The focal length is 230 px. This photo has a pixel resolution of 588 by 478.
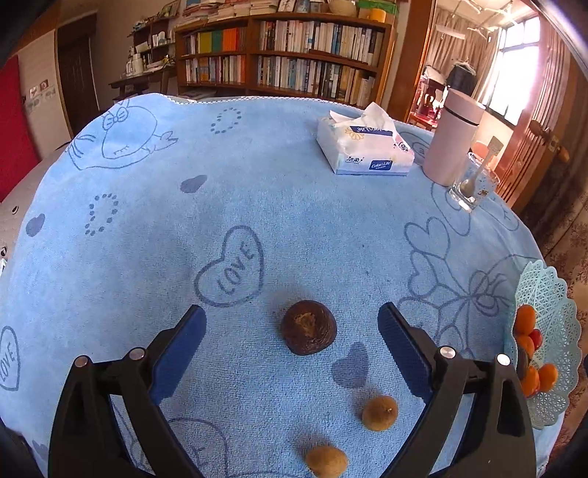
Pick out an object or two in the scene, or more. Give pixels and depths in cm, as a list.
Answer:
- dark brown round fruit (308,327): 14.6 cm

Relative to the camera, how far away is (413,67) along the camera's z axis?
835 millimetres

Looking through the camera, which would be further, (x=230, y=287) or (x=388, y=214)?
(x=388, y=214)

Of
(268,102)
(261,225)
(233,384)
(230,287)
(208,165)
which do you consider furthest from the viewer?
(268,102)

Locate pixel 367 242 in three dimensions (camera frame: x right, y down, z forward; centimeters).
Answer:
(7.6, 0.0, 21.9)

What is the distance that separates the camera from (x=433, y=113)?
2.211 metres

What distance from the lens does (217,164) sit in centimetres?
27.1

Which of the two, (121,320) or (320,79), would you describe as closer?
(121,320)

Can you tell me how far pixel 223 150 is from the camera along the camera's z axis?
292mm

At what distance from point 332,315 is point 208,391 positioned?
0.107m

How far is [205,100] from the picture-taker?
365mm

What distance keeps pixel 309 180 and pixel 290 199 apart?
4.3 centimetres

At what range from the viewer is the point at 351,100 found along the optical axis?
1.014 meters

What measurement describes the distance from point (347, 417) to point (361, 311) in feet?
0.291

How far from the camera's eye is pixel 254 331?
0.160 metres

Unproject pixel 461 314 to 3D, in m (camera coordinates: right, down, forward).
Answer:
(0.174, 0.074, 0.176)

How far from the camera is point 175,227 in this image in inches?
8.11

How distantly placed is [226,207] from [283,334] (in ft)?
0.468
